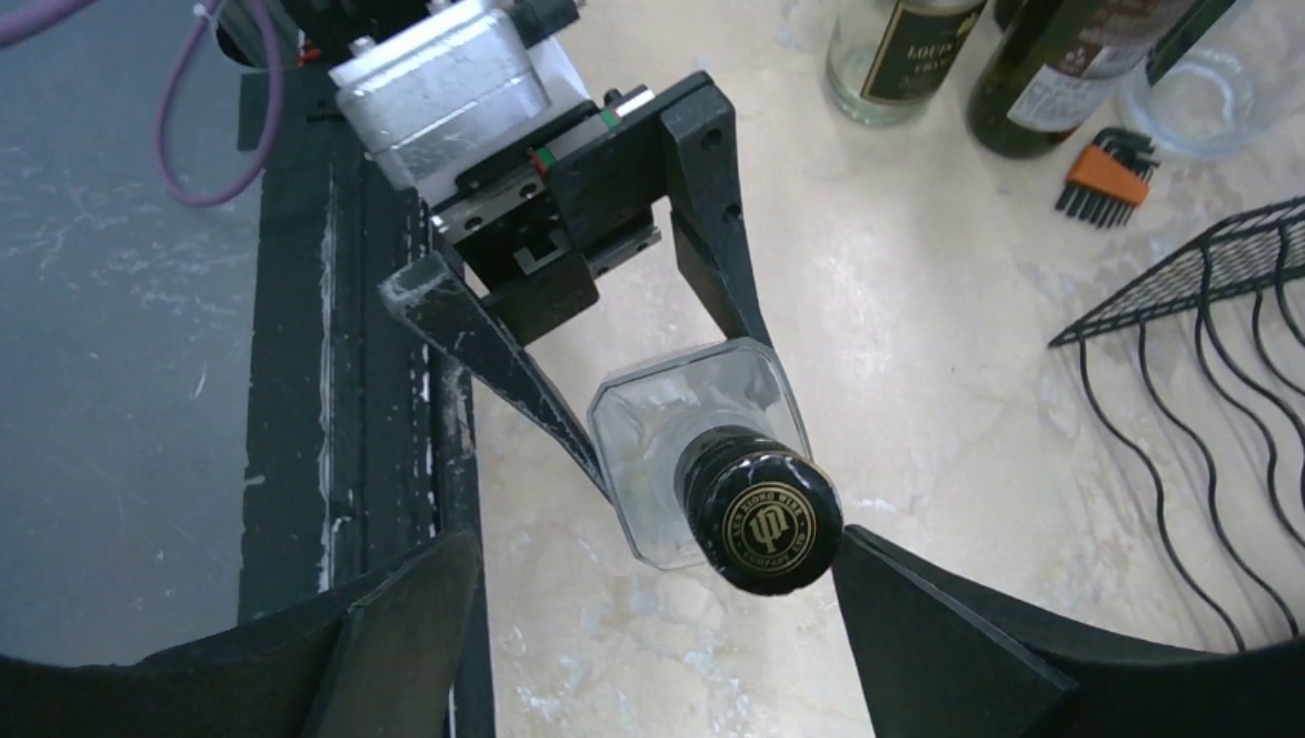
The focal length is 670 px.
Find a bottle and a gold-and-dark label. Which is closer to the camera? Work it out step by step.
Bottle: at (899, 37), depth: about 39.1 cm
Gold-and-dark label: at (768, 515), depth: about 13.0 cm
Compare the depths: 13.0 < 39.1
Closer: gold-and-dark label
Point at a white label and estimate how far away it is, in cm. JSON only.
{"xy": [1058, 100], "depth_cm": 40.3}
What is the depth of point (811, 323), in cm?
43.0
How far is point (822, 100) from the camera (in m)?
0.481
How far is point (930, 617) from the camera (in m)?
0.093
